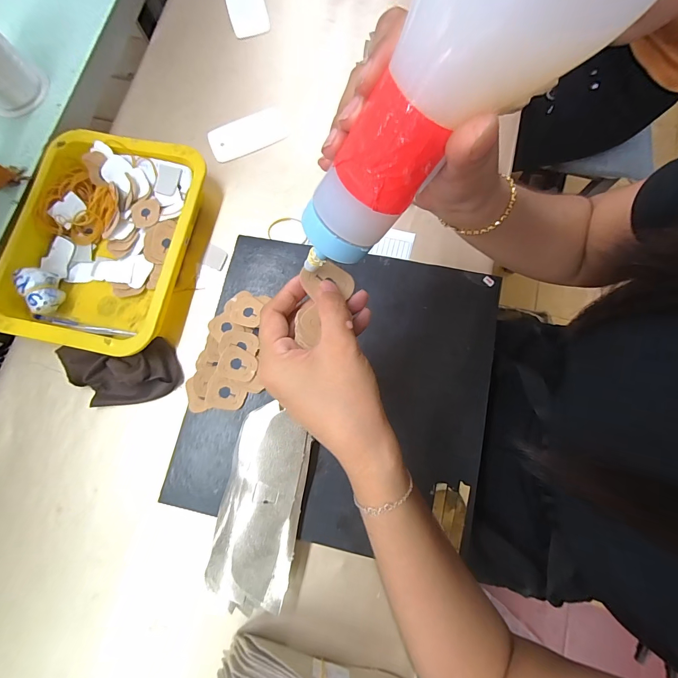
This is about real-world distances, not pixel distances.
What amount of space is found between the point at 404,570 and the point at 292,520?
0.476 feet

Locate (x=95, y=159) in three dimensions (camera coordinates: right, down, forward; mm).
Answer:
(-293, -215, 419)

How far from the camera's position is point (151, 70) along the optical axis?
49.4cm

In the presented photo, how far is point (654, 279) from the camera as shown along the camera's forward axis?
8.29 inches

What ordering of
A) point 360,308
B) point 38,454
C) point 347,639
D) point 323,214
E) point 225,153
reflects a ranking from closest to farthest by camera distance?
point 323,214, point 360,308, point 347,639, point 38,454, point 225,153

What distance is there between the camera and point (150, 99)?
484 millimetres

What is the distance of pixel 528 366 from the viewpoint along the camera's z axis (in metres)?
0.387

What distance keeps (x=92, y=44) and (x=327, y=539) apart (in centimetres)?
68.7

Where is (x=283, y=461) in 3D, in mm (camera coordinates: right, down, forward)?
(-52, 115, 327)

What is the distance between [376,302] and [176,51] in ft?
1.531

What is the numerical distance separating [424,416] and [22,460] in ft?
1.437

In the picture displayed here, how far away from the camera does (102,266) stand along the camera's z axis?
0.420m

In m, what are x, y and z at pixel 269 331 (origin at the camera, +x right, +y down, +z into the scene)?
(-0.044, -0.005, 0.219)

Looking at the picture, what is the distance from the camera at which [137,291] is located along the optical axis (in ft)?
1.347

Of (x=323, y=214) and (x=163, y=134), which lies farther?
(x=163, y=134)

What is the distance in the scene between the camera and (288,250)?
1.313 ft

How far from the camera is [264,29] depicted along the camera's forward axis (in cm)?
49.1

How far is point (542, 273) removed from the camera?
1.125ft

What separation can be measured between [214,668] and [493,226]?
1.527 feet

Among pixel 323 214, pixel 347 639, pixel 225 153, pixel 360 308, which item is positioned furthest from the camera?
pixel 225 153

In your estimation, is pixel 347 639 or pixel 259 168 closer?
pixel 347 639

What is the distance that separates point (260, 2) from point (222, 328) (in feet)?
1.592
